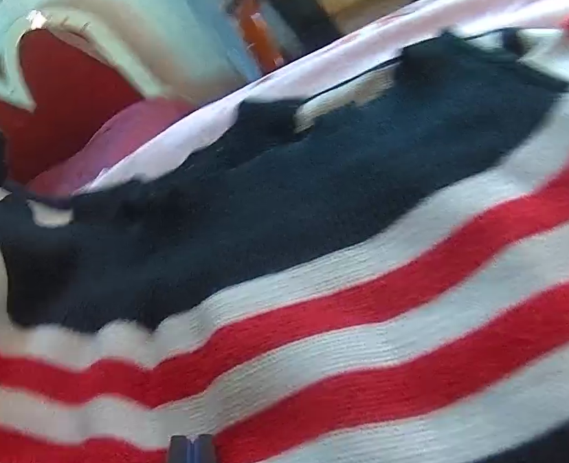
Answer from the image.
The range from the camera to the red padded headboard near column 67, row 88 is 154 centimeters.
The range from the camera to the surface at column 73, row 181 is 146 centimeters.
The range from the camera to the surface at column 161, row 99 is 156 centimeters.
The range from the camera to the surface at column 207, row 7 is 134 centimeters.
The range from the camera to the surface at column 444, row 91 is 22 centimeters.
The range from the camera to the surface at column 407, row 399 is 13 centimeters.
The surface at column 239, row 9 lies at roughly 121 centimeters from the camera.
